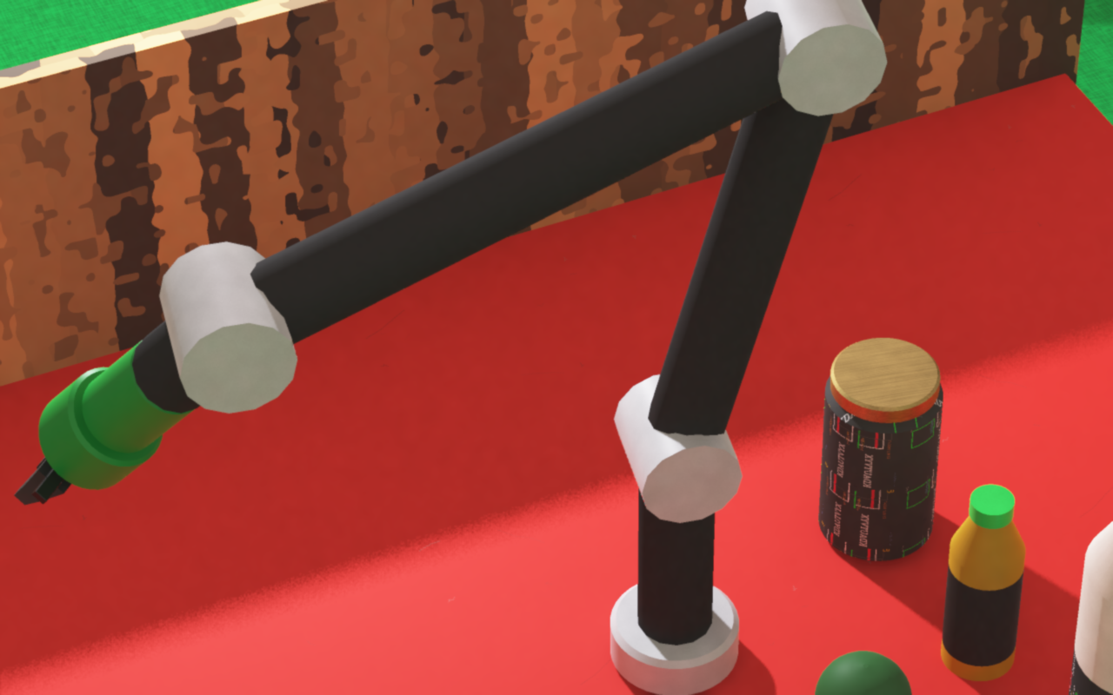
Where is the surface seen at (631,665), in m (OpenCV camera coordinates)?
(0.052, 0.221, 2.581)

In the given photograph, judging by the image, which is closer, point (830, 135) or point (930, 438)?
point (930, 438)

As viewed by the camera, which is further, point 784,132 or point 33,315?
point 33,315

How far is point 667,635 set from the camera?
2.572m

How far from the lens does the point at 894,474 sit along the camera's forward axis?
8.598ft

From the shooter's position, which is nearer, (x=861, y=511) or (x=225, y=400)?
(x=225, y=400)

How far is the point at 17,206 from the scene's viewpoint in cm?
273.2

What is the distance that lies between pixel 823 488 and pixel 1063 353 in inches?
11.11

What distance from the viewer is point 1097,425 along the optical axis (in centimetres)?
279.0

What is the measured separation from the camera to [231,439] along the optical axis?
109.74 inches

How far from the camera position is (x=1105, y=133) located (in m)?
3.051

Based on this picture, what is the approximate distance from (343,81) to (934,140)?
53.5 centimetres

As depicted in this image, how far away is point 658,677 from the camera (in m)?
2.573

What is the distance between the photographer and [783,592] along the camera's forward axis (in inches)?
104.85

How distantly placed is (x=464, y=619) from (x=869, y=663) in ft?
0.998

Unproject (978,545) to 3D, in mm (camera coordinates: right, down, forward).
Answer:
(285, 134, 2522)

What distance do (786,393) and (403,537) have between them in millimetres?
322

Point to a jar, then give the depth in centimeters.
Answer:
[880, 449], 260.4 centimeters
